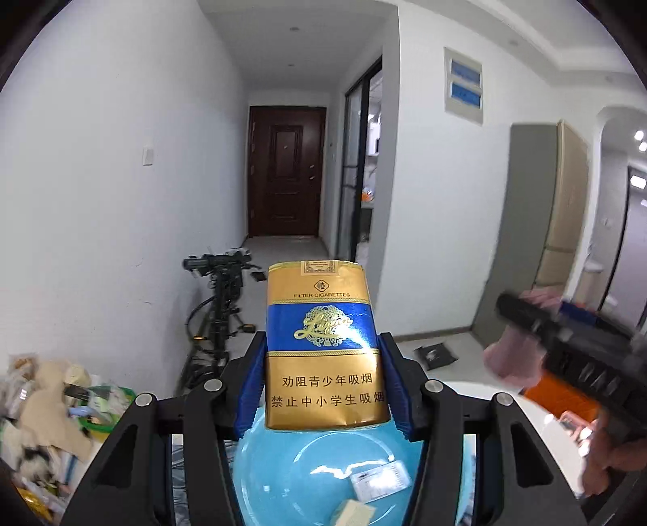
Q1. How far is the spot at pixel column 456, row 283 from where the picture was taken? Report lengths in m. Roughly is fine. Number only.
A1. 1.6

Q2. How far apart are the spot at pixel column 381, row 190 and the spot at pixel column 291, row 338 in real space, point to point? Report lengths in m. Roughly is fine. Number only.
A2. 1.5

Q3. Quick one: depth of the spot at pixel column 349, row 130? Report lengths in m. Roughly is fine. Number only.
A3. 2.4

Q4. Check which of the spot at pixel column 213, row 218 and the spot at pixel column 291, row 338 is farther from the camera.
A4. spot at pixel column 213, row 218

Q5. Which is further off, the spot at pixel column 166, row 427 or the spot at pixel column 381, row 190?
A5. spot at pixel column 381, row 190

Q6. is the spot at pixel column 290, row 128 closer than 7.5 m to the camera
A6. Yes.

